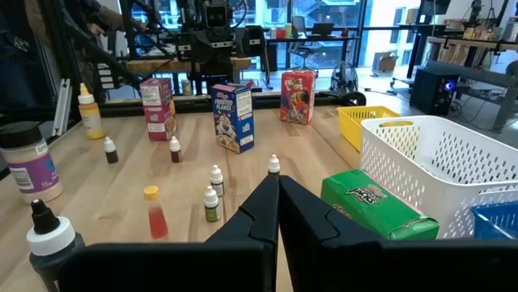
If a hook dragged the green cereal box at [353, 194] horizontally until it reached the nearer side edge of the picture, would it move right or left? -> right
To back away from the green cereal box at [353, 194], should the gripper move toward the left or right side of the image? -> left
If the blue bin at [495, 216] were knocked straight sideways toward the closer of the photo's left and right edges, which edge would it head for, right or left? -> right
